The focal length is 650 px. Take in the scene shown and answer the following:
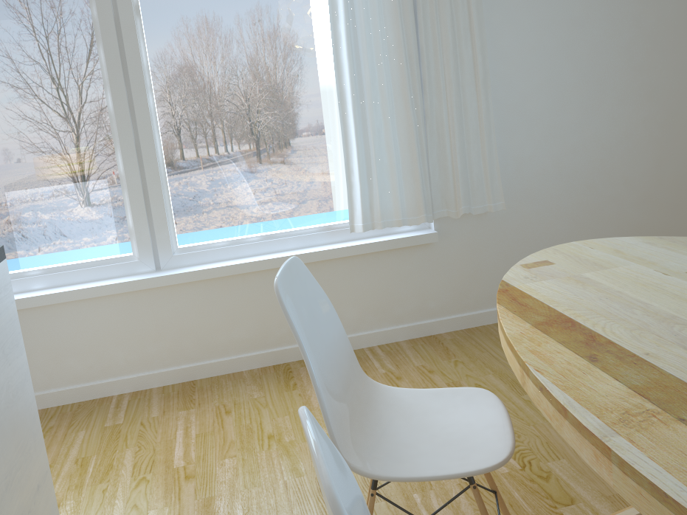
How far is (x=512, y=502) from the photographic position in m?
2.05

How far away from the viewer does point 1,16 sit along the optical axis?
2.74m

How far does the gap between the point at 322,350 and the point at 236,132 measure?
5.65 ft

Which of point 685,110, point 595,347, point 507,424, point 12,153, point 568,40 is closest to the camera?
point 595,347

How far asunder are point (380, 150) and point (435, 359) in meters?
1.01

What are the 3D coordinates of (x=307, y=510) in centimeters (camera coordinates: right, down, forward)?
(-11, 79, 212)

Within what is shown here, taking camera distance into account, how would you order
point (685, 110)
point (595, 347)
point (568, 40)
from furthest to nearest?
point (685, 110) > point (568, 40) > point (595, 347)

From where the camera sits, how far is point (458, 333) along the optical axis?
339 cm

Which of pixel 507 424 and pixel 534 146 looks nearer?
pixel 507 424

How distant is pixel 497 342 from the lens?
3.23m

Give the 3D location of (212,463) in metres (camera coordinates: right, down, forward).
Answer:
(-0.48, 0.75, 2.45)

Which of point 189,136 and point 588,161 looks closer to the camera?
point 189,136

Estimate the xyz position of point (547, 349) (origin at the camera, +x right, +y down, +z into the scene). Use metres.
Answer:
(0.41, 0.18, 1.33)

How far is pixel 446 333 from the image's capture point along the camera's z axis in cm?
341

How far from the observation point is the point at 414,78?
299cm

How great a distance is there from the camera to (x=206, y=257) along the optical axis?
314 centimetres

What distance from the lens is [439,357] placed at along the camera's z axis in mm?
3134

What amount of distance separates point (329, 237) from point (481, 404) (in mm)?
1685

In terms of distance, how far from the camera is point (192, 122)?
119 inches

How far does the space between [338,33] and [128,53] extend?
95 cm

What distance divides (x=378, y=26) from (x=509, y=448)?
6.79ft

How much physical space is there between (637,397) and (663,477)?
23 centimetres

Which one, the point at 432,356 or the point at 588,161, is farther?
the point at 588,161
